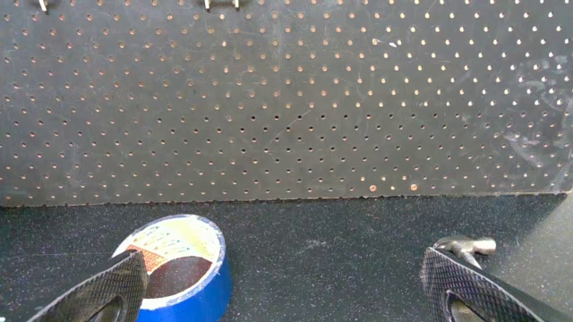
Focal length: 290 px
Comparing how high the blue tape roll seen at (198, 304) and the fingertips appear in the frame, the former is lower.
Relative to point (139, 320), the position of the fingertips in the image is higher.
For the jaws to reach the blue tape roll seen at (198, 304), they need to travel 64 mm left, 115 mm down and 62 mm forward.
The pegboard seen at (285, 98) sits 240 mm from the gripper's fingertips.
